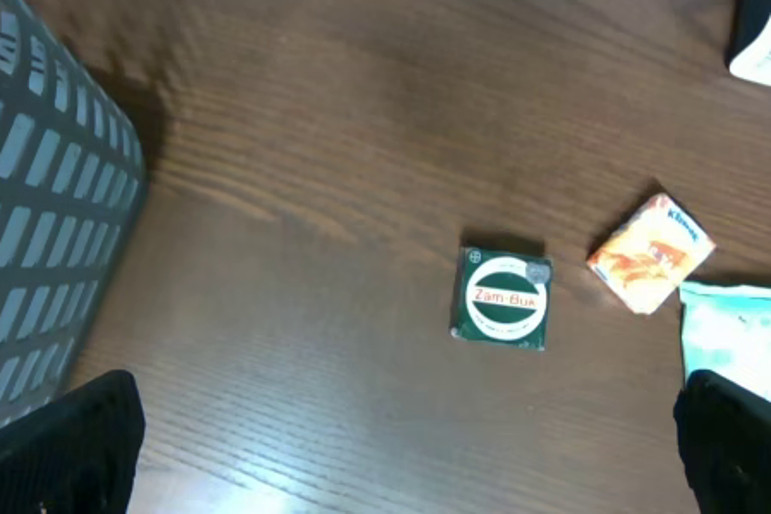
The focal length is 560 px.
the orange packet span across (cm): 7.4
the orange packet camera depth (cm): 38.9
